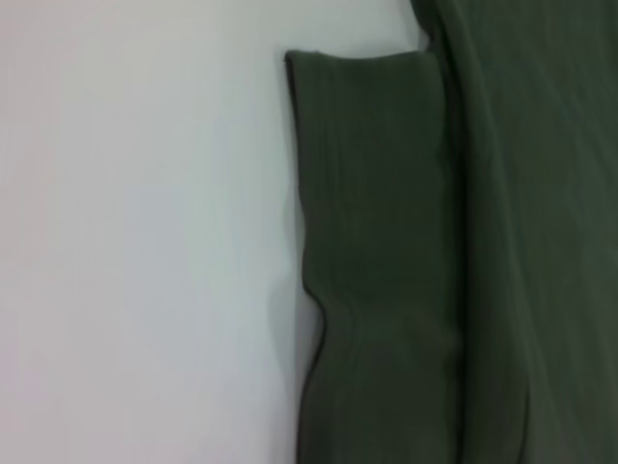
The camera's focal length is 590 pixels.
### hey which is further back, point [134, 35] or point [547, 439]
It would be point [547, 439].

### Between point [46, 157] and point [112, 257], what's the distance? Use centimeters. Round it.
I get 4 cm.

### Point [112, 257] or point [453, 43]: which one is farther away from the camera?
The more distant is point [453, 43].

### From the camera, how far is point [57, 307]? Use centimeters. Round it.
Estimated at 17 cm.

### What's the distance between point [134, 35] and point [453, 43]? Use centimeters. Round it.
roughly 15 cm

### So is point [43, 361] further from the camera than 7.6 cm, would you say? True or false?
True.

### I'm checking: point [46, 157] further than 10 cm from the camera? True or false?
True.

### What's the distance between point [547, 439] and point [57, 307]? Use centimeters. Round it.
That's roughly 21 cm.

